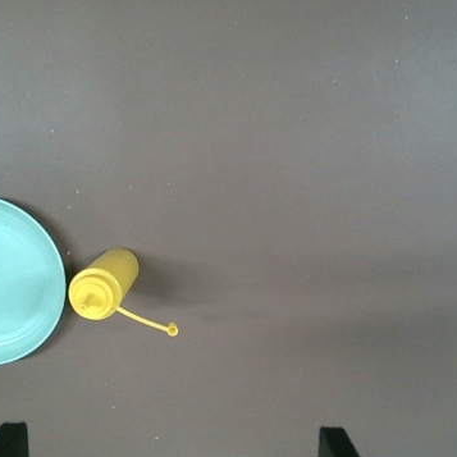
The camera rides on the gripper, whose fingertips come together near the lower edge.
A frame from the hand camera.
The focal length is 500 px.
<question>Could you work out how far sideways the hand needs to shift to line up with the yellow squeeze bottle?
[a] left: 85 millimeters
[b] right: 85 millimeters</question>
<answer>a</answer>
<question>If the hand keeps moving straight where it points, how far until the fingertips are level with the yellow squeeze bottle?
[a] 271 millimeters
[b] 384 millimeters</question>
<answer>a</answer>
